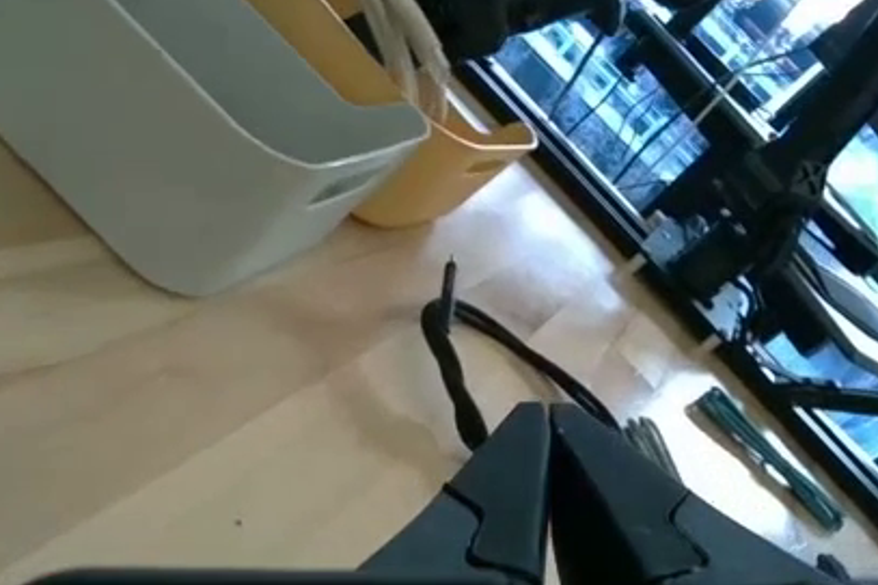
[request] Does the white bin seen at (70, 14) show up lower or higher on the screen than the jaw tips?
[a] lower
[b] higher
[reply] b
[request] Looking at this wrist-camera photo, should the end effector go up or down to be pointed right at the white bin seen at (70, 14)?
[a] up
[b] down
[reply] a
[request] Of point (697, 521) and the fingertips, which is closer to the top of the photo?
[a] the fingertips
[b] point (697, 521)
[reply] a
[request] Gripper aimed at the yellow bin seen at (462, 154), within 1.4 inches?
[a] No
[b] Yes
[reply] b
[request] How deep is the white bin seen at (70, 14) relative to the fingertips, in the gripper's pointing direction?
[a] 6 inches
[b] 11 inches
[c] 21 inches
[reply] a
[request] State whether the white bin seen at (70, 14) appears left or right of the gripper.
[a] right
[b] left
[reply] b
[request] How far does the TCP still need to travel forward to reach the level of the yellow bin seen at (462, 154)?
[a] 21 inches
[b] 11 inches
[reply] b
